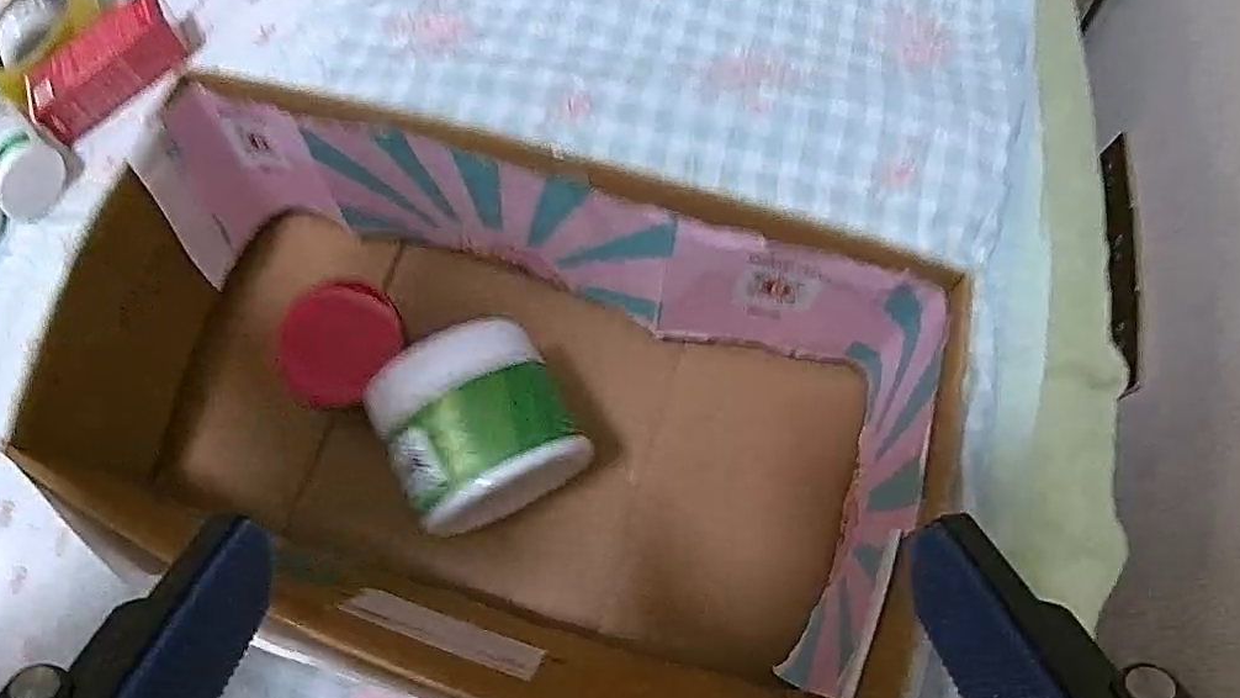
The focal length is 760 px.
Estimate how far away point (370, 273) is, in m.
0.341
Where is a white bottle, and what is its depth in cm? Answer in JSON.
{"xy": [10, 154], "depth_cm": 33.9}
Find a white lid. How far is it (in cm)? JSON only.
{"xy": [449, 363], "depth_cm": 25.8}
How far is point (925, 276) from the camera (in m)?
0.233
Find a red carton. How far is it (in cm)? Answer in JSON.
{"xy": [106, 69], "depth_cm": 37.3}
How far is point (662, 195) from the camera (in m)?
0.246
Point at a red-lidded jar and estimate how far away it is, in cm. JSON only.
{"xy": [338, 342], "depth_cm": 29.0}
